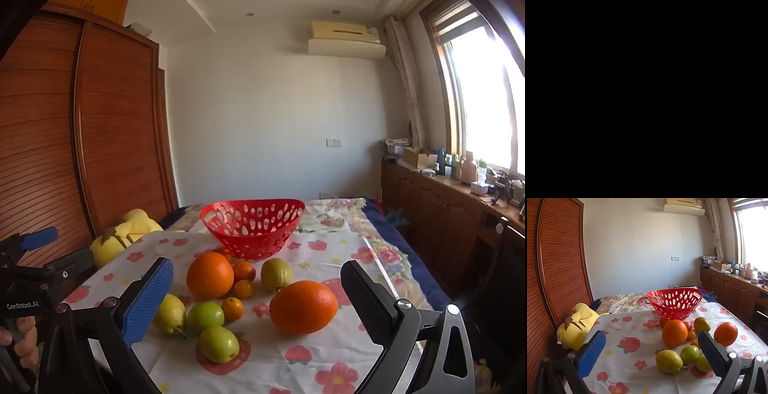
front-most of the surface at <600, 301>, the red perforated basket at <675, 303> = red perforated basket at <675, 303>
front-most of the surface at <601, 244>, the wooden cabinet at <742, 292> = wooden cabinet at <742, 292>
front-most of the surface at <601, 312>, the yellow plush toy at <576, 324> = yellow plush toy at <576, 324>
